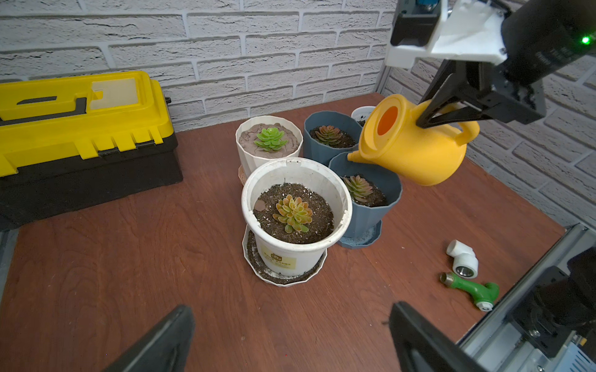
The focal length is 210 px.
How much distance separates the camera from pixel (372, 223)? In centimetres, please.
Roughly 38.2 centimetres
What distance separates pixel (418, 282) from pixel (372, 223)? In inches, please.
Roughly 5.7 inches
